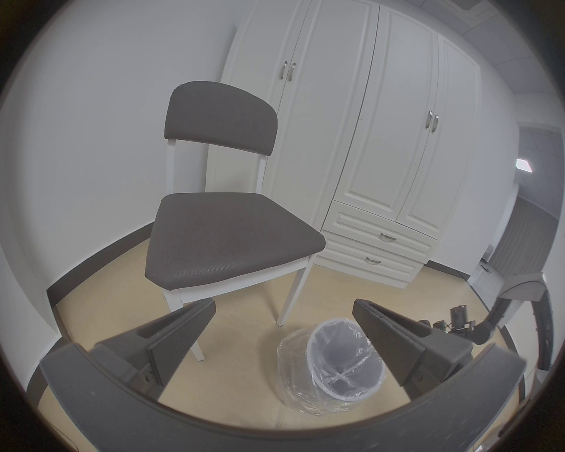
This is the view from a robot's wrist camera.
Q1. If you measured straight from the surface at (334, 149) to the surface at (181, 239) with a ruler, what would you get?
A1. 75.1cm

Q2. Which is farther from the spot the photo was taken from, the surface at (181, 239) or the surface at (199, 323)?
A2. the surface at (181, 239)

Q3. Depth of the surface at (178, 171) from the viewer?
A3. 86.5cm

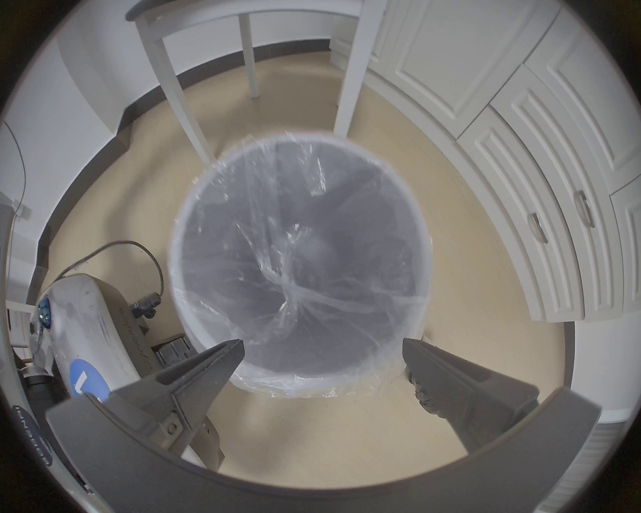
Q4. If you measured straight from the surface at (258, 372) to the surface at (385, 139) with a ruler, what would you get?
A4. 66.9cm

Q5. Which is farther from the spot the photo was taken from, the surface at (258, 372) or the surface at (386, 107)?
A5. the surface at (386, 107)

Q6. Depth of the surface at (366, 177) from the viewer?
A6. 16.5cm

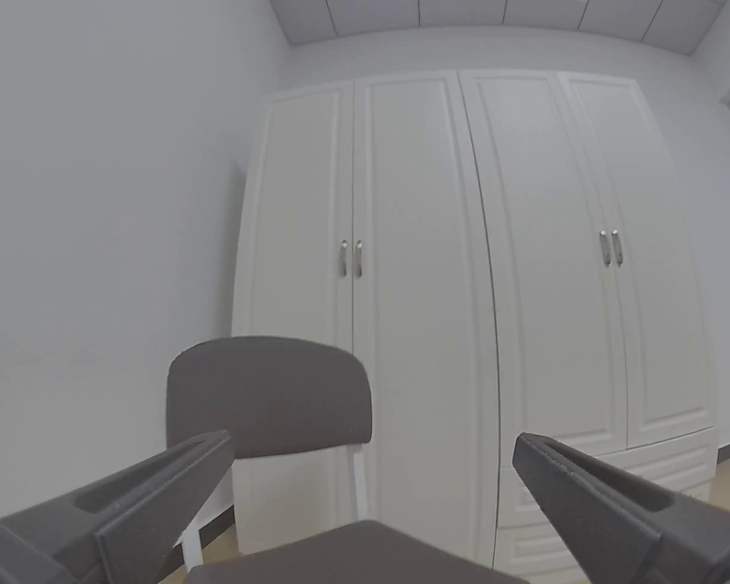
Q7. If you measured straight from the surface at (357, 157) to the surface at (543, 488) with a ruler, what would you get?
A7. 103.8cm

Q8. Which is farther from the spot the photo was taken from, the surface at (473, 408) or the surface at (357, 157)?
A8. the surface at (357, 157)

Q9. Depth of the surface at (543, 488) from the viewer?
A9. 7.2cm

